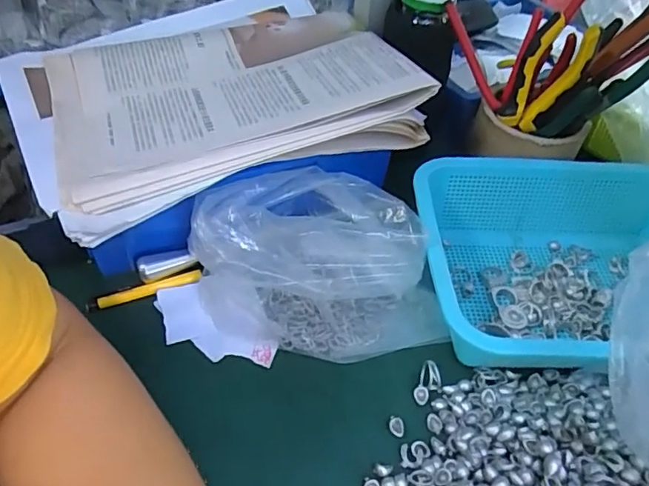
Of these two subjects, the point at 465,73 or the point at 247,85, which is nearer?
the point at 247,85

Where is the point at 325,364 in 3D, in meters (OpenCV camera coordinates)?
(0.001, 0.091, 0.395)

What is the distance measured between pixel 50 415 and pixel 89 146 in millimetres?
219

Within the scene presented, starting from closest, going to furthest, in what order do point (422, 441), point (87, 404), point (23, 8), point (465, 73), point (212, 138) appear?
point (87, 404) < point (422, 441) < point (212, 138) < point (465, 73) < point (23, 8)

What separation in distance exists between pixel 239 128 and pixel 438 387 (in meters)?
0.242

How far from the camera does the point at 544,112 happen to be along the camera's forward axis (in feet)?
1.464

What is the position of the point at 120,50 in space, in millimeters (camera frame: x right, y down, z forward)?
(-186, -176, 478)

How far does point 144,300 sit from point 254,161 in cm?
15.0

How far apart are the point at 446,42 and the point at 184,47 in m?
0.241

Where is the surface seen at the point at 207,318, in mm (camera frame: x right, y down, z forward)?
(-91, 59, 409)

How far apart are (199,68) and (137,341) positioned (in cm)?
24.1

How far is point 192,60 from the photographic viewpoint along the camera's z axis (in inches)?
18.83

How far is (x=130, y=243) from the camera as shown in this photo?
1.412 feet

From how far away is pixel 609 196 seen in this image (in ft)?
1.546

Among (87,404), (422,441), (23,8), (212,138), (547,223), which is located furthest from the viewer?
(23,8)

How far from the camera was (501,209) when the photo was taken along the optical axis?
47.8cm

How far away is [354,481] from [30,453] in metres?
0.188

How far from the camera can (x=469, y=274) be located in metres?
0.453

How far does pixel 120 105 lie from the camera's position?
0.429 meters

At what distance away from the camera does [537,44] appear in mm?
413

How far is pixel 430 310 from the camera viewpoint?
1.376 feet

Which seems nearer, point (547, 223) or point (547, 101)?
point (547, 101)

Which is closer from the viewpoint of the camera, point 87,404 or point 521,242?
point 87,404
